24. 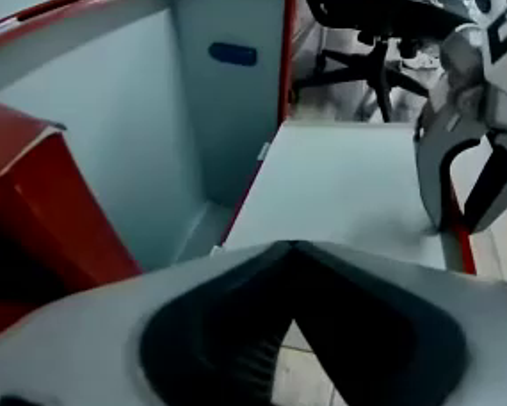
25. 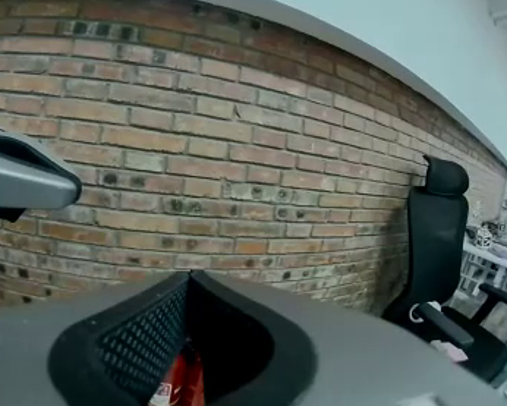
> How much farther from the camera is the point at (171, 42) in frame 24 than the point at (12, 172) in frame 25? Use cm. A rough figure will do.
25cm
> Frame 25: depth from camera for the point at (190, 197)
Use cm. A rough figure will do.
63cm
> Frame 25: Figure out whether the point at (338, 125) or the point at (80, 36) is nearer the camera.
The point at (80, 36)
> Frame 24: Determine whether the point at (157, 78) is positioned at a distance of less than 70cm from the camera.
Yes
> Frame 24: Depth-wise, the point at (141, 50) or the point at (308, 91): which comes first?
The point at (141, 50)
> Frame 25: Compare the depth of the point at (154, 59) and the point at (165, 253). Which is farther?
The point at (165, 253)
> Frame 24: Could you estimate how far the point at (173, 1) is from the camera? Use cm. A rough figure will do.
30cm
